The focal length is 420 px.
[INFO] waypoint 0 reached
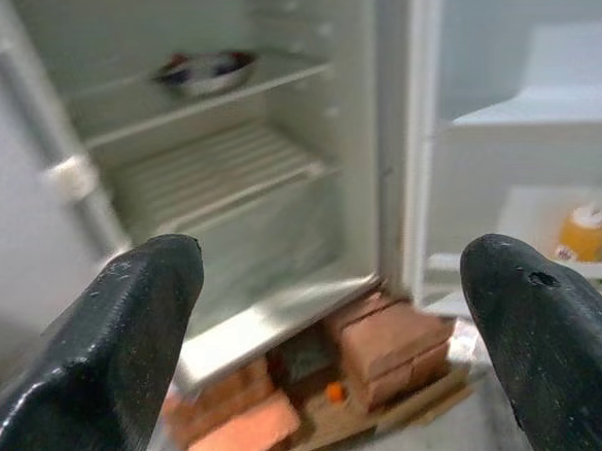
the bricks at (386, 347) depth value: 79.6 centimeters
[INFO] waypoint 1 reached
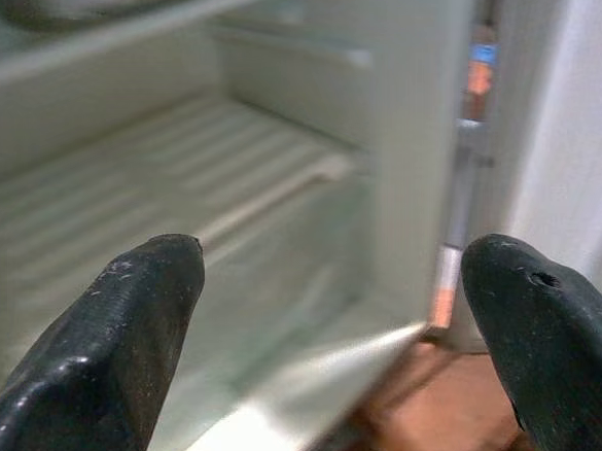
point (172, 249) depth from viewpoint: 8.8 centimeters
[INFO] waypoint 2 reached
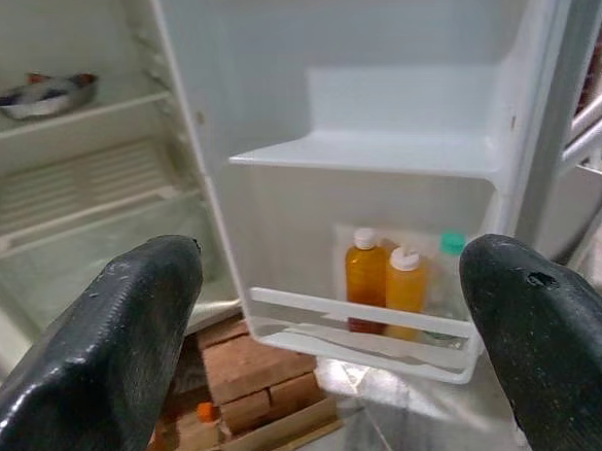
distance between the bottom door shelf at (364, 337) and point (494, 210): 30.3 centimeters
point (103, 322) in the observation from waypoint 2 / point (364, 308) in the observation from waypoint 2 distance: 56.5 centimeters
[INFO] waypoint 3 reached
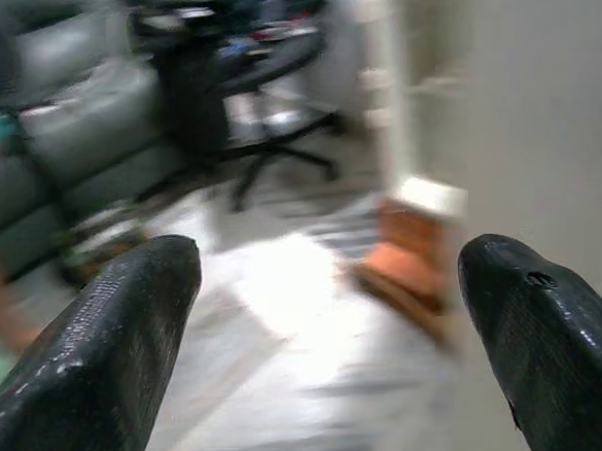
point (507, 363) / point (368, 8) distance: 80.7 centimeters
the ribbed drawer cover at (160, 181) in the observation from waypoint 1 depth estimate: 38.2 centimeters
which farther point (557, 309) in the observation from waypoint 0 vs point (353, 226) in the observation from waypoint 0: point (353, 226) in the observation from waypoint 0
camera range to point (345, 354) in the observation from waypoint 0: 86.8 centimeters
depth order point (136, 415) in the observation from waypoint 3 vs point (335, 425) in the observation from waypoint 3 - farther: point (335, 425) in the observation from waypoint 3
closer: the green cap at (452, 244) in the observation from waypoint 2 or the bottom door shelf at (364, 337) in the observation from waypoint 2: the green cap
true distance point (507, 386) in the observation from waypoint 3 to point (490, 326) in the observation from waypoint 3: 1.2 centimeters
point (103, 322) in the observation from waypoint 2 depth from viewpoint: 6.2 centimeters
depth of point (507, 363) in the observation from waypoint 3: 7.9 centimeters
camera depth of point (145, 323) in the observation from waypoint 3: 7.0 centimeters
